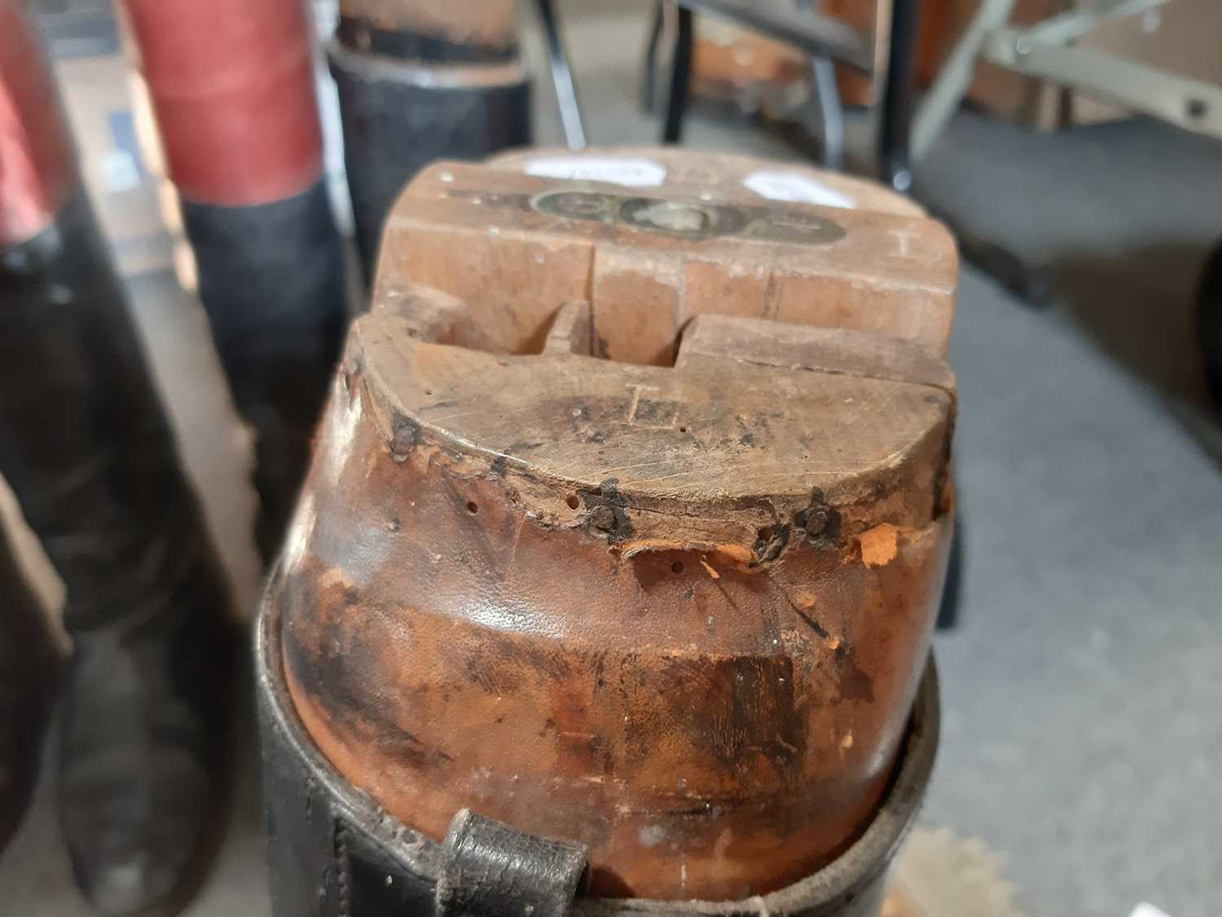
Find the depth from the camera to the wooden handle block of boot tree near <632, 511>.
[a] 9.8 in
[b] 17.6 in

a

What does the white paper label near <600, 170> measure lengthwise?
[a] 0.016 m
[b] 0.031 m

b

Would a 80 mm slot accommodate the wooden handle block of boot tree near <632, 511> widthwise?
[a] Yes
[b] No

b

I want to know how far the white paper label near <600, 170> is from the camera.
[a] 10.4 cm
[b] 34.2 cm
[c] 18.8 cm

b

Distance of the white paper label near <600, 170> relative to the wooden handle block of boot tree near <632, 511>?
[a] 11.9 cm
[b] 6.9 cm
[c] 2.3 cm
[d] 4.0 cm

a

